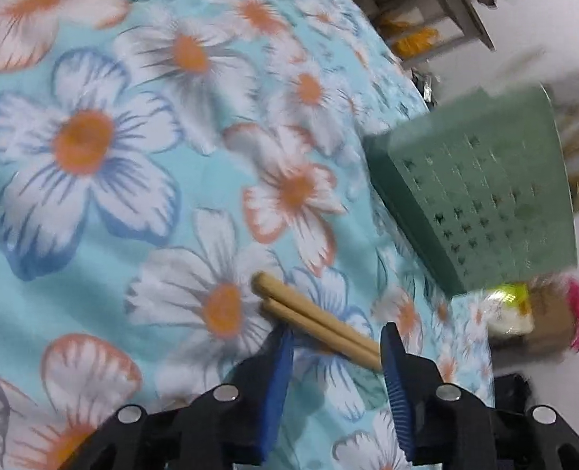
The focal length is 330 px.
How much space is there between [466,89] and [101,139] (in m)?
2.484

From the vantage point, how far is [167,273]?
3.42 inches

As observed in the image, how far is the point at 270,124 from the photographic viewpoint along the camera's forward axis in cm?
14.1

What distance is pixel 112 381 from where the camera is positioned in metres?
0.066

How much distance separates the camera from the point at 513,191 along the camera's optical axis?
19.5 cm

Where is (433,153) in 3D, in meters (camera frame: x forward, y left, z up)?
(0.203, -0.097, 0.057)

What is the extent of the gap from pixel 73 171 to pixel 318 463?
0.127 meters

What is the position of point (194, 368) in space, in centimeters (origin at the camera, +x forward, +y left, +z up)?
(8.5, 2.8, -3.7)

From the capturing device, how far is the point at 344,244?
15.8 centimetres

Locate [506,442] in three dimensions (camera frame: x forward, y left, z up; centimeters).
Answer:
(5.4, -5.1, -5.1)

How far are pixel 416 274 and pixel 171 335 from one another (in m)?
0.199

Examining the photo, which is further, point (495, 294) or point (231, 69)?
point (495, 294)

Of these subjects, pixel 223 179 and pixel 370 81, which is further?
pixel 370 81

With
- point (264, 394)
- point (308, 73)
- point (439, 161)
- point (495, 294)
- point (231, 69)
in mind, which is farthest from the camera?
point (495, 294)

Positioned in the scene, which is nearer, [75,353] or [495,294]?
[75,353]

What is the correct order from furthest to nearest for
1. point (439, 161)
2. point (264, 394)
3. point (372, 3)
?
point (372, 3) > point (439, 161) > point (264, 394)

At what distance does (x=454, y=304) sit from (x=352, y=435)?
234mm

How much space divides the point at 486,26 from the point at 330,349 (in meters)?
2.371

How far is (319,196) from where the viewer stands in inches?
5.97

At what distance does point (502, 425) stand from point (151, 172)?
0.120 metres

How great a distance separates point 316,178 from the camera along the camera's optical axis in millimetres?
154

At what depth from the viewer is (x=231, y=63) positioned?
0.122 meters

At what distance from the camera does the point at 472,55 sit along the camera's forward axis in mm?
1729
